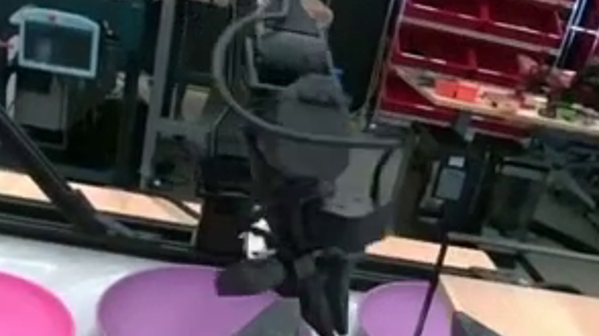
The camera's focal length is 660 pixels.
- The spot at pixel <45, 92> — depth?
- ~2.62 metres
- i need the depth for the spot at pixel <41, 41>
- ~2.46 metres
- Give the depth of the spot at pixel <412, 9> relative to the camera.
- ~4.13 metres
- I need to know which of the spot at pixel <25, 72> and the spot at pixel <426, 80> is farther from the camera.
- the spot at pixel <426, 80>
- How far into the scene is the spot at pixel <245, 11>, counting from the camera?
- ~0.61 metres
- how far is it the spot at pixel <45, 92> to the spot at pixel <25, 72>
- ~0.10 metres
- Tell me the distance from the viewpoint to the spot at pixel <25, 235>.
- ~0.71 metres
